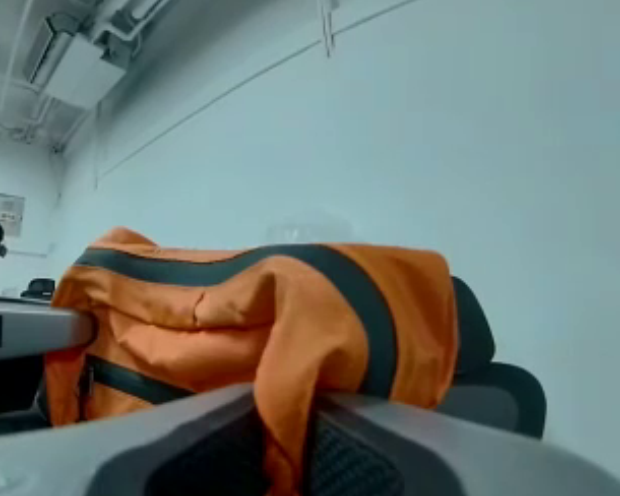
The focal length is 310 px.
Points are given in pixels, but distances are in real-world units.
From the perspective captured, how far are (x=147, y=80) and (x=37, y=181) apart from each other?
2.942 metres

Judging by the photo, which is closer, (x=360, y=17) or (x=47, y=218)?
(x=360, y=17)

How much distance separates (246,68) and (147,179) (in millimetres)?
1056

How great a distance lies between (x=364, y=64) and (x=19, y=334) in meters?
1.264

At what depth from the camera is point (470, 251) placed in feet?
2.734

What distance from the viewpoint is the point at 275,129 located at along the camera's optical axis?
1289 millimetres

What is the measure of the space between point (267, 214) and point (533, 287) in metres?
0.969

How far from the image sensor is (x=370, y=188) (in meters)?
1.019

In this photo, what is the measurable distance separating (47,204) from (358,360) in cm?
519.7

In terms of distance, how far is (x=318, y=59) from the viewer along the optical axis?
3.917 ft

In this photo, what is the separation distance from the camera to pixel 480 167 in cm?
83.0

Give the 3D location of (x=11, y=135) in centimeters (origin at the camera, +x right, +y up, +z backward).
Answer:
(-426.8, 159.3, -305.4)

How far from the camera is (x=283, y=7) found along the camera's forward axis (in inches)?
53.28

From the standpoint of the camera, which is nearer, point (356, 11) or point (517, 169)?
point (517, 169)

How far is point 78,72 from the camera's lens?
2038 mm

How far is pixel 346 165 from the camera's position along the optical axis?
107.7cm

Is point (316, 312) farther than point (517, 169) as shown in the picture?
No

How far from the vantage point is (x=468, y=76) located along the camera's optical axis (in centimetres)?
85.2

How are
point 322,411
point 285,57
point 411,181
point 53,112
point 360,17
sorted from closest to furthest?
point 322,411, point 411,181, point 360,17, point 285,57, point 53,112

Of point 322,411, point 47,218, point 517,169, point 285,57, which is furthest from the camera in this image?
point 47,218

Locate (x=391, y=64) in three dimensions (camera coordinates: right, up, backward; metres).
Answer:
(0.308, 0.665, -1.004)

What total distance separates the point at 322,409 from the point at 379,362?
0.081 ft

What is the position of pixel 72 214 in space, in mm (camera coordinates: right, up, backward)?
(-2773, 369, -2965)
